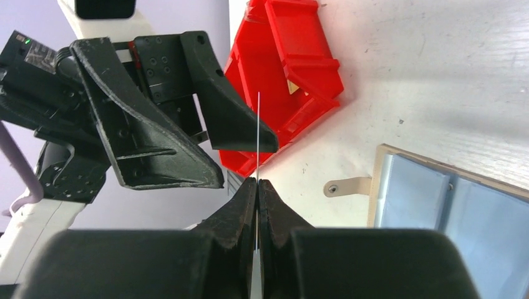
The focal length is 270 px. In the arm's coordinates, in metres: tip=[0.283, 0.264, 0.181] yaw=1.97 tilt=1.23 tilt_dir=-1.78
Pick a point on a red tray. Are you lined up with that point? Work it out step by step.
Red tray: pixel (296, 99)
Where the gripper would land if lowered straight down: (456, 146)
Error right in the picture ≈ -0.236 m
Error up in the picture ≈ 0.013 m
Picture right, in the arm's axes = (cos(yaw), sin(yaw)) = (cos(1.97), sin(1.97)) = (-0.389, 0.921)
Picture up, in the arm's axes = (-sin(yaw), cos(yaw)) = (-0.921, -0.389)
Move = error right · picture right + error up · picture up = -0.236 · (-0.389, 0.921) + 0.013 · (-0.921, -0.389) = (0.080, -0.222) m
New position = tip + move = (0.283, 0.264) + (0.080, -0.222) = (0.363, 0.042) m
Length of the move = √(0.080² + (-0.222)²) = 0.236 m
Lined up (within 0.02 m)? 0.236 ≥ 0.02, so no
